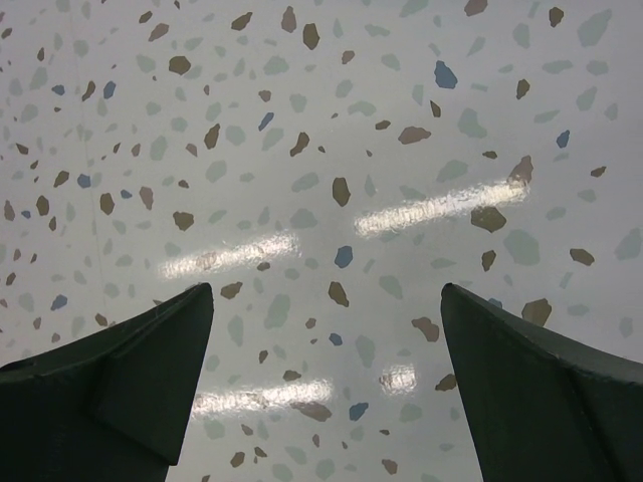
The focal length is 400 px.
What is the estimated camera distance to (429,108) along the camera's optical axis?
0.263 m

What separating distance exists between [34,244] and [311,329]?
0.269 metres

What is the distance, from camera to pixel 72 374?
6.9cm

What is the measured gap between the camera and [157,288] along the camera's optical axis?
0.312 m

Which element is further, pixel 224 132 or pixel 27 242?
pixel 27 242

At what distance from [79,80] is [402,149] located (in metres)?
0.294

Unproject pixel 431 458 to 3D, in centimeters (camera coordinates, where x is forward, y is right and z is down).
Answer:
(25.0, 6.5, 13.5)

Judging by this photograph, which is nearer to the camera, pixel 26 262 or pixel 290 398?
pixel 290 398

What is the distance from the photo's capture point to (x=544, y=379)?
0.079m

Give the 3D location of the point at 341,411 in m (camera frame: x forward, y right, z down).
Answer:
(0.267, 0.008, 0.111)

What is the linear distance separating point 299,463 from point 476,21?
322 mm

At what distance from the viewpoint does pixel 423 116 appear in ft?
0.866

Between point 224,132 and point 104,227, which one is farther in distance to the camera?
point 104,227

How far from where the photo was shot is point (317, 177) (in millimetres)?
282

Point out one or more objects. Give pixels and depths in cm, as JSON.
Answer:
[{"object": "bare table", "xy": [327, 331], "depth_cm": 27.3}]

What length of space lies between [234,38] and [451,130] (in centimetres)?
18.3

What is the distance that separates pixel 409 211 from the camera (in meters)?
0.263

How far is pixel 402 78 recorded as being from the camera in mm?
269
